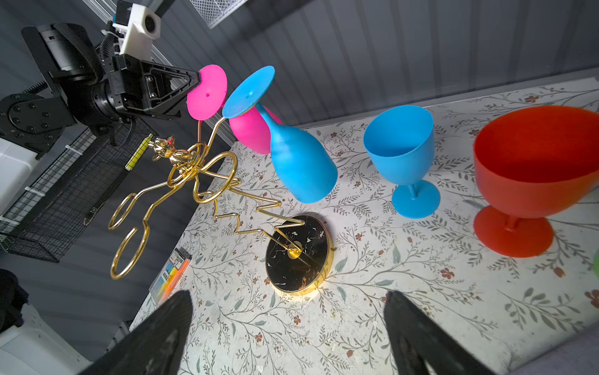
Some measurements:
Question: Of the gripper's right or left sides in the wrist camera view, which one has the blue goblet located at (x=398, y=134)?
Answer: Right

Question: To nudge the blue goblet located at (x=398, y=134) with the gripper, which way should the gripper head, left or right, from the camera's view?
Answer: Right

